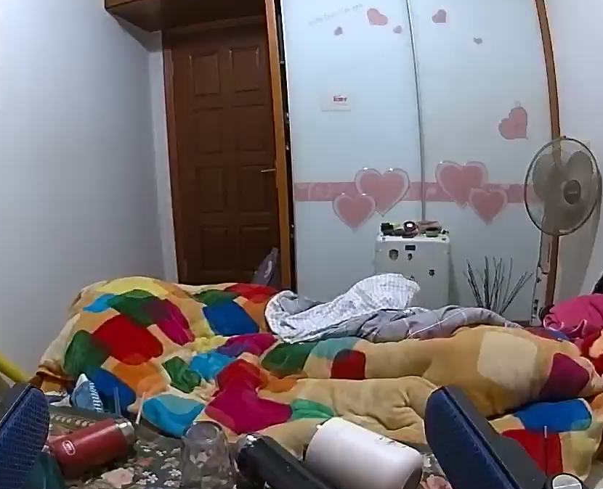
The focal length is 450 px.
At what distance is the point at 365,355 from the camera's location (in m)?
1.004

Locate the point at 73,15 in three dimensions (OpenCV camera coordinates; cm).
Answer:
(-119.8, -129.2, 201.1)

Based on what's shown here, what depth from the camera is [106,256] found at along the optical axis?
2455 mm

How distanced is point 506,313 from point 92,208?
2381 mm

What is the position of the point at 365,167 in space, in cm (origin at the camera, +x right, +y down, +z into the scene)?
(34.4, -41.0, 236.4)

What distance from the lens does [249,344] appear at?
44.44 inches

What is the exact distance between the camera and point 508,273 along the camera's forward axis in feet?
7.547

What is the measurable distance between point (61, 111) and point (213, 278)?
167.6 cm

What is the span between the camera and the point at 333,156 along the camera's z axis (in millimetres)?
2382

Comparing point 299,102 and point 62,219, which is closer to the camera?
point 62,219

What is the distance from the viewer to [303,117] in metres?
2.368

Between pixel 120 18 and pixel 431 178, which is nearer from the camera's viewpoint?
pixel 431 178

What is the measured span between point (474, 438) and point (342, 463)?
0.444m

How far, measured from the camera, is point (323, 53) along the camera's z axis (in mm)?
2285

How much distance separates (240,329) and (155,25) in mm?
2523

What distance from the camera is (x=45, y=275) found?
1873mm

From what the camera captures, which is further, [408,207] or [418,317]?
[408,207]

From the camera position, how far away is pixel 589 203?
1.720m

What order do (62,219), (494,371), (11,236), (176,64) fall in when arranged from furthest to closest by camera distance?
(176,64), (62,219), (11,236), (494,371)

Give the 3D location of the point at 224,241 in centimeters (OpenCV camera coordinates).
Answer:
(-55.2, -1.9, 318.7)

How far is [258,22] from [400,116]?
4.310 ft

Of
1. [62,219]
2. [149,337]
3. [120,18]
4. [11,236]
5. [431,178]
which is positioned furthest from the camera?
[120,18]

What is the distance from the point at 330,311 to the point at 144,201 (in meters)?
2.083
